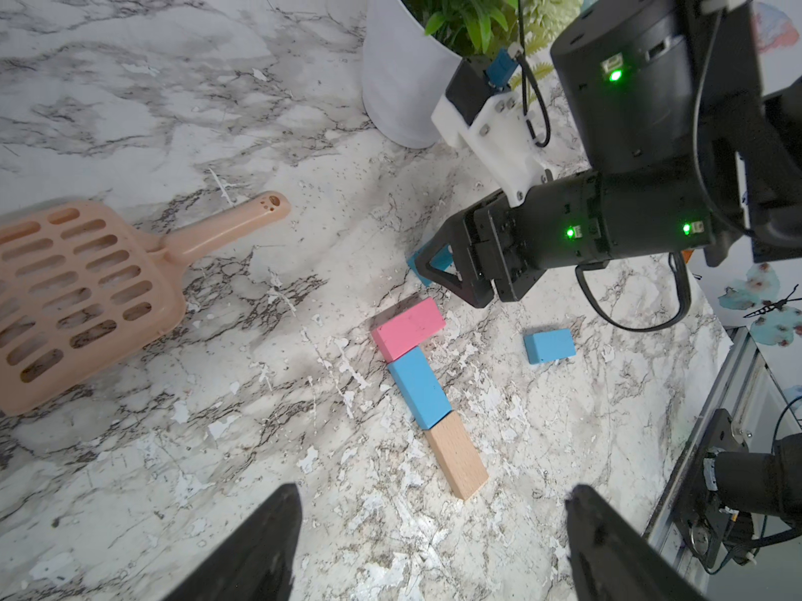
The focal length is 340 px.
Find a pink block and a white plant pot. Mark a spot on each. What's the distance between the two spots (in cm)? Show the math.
Pink block: at (419, 322), depth: about 29.1 cm
White plant pot: at (409, 67), depth: about 26.7 cm
Gap in the image plane: about 19.0 cm
Depth gap = 29.1 - 26.7 = 2.4 cm
Total distance = sqrt(gap in the image plane^2 + depth gap^2) = sqrt(19.0^2 + 2.4^2) = 19.2 cm
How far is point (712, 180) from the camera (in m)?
0.14
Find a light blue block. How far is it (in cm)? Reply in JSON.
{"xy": [442, 261], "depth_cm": 28.8}
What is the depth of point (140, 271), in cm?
20.5
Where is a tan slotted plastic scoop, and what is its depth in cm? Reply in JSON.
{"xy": [64, 291], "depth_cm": 18.7}
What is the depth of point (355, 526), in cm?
24.1
